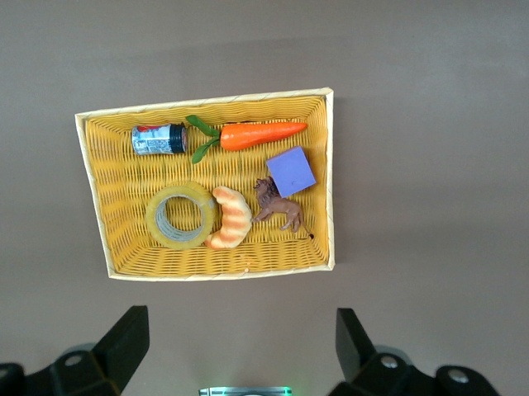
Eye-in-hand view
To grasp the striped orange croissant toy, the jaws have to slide left.
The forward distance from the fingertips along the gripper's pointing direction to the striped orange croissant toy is 15 inches.
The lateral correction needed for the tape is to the left.
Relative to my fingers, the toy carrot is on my left.
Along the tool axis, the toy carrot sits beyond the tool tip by 14 inches.
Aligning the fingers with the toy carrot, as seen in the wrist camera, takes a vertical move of 5 inches up.
